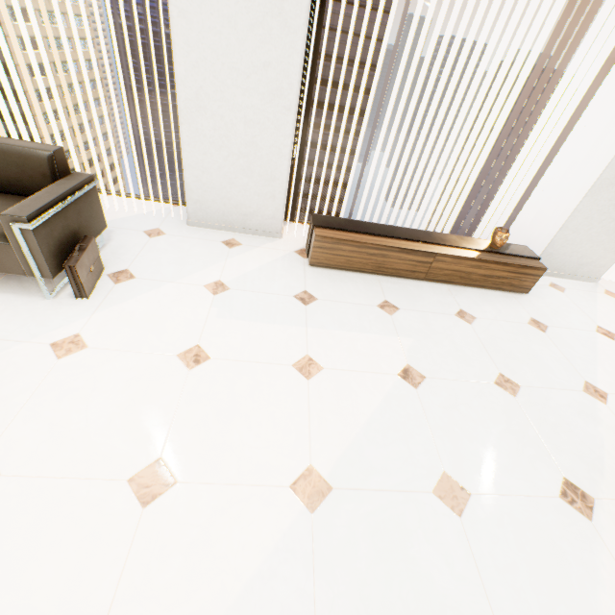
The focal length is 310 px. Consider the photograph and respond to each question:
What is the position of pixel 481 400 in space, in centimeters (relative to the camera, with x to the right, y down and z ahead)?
(121, 64, 213)

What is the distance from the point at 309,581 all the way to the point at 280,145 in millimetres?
3020

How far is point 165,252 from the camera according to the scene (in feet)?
9.28

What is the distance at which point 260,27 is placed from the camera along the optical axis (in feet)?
7.45

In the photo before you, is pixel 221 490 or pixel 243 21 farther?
pixel 243 21

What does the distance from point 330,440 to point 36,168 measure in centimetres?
274

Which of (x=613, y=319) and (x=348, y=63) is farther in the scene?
(x=348, y=63)

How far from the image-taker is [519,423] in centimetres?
203

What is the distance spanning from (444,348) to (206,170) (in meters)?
2.66

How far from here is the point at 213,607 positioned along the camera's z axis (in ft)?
3.78

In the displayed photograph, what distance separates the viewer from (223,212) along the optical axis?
125 inches

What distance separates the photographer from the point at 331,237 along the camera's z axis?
2.84 m

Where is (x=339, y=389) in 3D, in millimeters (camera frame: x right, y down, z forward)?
(209, 533, 1996)

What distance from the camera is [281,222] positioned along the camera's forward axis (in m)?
3.27

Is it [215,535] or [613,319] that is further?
[613,319]

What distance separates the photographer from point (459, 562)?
1.39 m

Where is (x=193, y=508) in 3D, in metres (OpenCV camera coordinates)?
(-0.51, 0.90, 1.38)

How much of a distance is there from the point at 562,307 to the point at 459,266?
1.27 meters

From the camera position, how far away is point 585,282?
3.83 metres

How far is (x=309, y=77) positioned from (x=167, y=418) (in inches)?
120

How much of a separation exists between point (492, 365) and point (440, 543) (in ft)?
4.70

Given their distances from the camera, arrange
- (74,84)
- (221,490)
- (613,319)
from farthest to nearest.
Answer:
(74,84)
(613,319)
(221,490)

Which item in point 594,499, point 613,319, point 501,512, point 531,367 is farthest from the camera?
point 613,319
